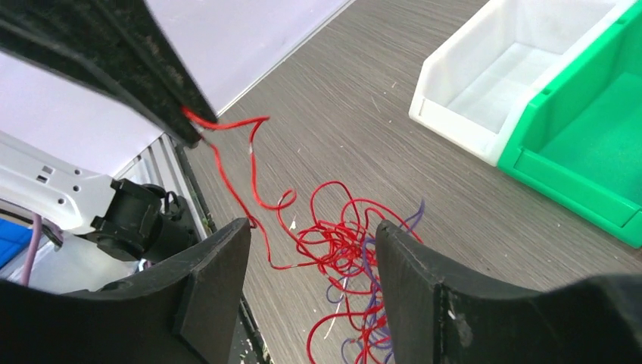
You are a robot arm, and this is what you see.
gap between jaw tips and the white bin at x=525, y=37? 0.41 metres
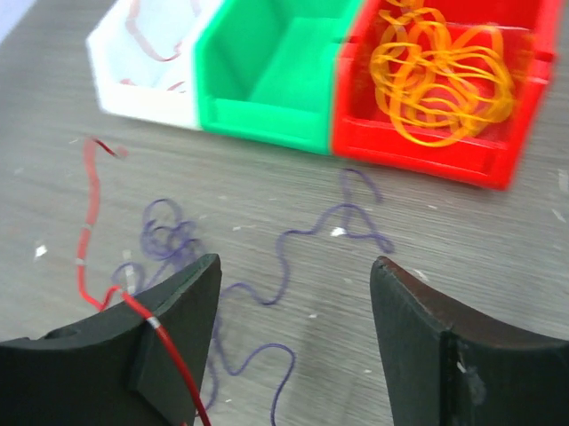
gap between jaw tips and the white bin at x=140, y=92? 0.27 metres
